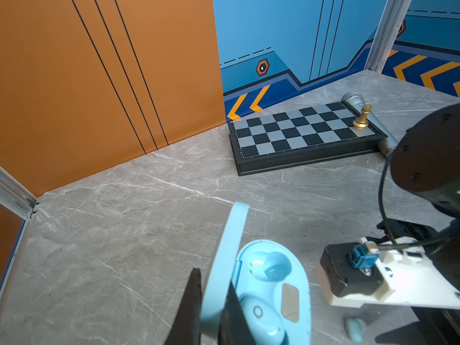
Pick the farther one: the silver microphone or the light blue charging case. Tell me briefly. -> The silver microphone is deeper.
